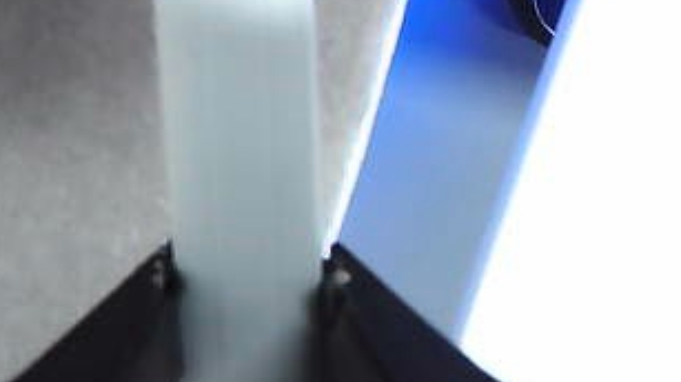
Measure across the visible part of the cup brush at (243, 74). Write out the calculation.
Physical span ≈ 1.8 cm
Opposite edges: (160, 80), (315, 69)
Apparent span = √((315 − 160)² + (80 − 69)²) = 155 px
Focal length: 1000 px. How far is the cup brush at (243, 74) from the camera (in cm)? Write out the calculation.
Distance = focal length × physical span ÷ apparent span = 1000 × 1.8 ÷ 155 = 11.6 cm
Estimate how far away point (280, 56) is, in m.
0.11
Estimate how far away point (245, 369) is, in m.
0.12
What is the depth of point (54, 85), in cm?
26.0
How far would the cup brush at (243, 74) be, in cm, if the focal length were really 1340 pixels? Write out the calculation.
Distance = focal length × physical span ÷ apparent span = 1340 × 1.8 ÷ 155 = 15.6 cm
